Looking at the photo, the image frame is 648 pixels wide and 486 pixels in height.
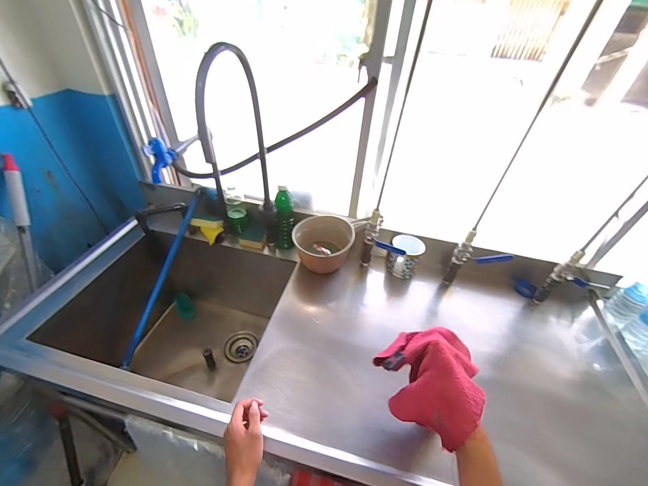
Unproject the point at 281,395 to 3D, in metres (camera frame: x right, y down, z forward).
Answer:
(-0.092, 0.328, 0.622)

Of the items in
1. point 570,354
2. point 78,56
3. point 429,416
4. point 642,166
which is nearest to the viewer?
point 429,416

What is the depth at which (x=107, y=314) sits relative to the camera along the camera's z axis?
85.0 centimetres

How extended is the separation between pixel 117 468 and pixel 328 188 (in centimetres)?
135.6

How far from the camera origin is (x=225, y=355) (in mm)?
1034

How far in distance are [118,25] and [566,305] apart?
1.522 meters

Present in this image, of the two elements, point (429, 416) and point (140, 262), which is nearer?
point (429, 416)

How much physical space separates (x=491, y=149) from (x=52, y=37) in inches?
47.14

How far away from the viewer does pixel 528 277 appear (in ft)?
2.808

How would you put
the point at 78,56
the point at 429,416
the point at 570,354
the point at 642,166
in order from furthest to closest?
1. the point at 78,56
2. the point at 570,354
3. the point at 642,166
4. the point at 429,416

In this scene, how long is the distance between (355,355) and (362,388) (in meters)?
0.074

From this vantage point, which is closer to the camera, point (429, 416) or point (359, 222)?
point (429, 416)

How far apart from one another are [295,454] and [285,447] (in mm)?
23

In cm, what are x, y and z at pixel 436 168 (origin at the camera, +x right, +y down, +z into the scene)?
(29.9, -19.7, 76.7)

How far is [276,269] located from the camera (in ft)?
3.800

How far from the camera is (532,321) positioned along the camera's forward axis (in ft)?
3.046

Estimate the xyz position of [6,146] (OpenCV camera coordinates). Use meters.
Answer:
(-0.822, -0.249, 0.747)

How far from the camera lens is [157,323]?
106.3 cm

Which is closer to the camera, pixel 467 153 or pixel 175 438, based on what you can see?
pixel 467 153

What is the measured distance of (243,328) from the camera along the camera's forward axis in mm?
1141

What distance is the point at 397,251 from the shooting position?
2.494 ft

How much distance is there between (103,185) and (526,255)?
4.681ft

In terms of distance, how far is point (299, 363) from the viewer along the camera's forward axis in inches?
26.23
